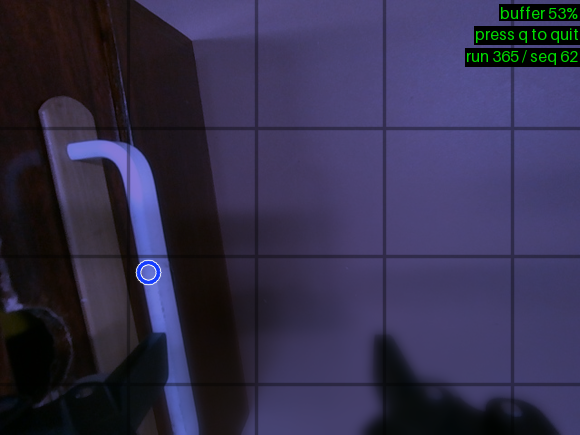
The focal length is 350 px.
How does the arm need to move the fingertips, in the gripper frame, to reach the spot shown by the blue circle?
left: 5.5cm; up: 3.9cm; back: 0.3cm
